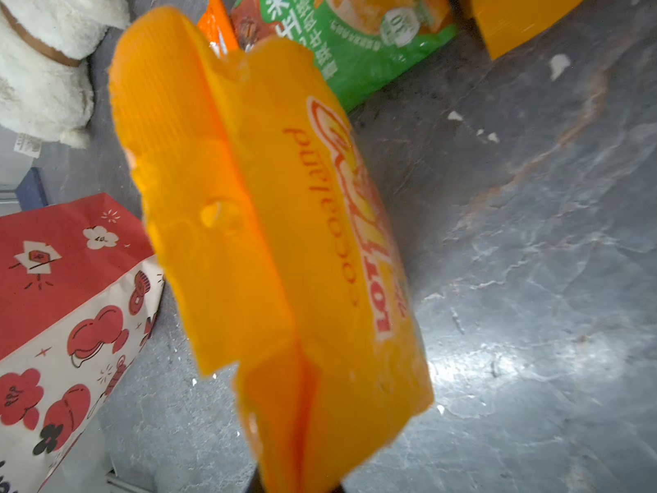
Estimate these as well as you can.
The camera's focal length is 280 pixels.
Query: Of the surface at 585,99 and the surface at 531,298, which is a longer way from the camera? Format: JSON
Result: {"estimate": "surface at 531,298"}
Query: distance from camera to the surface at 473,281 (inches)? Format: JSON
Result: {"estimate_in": 7.4}
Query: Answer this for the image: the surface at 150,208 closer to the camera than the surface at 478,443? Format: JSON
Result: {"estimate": true}
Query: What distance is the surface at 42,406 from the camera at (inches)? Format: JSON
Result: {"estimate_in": 8.1}
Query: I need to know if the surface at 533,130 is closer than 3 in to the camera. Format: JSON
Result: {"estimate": false}
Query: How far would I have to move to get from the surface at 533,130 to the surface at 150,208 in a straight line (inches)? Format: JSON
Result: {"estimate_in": 7.4}
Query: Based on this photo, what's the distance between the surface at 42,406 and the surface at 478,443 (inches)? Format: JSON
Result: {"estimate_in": 13.5}
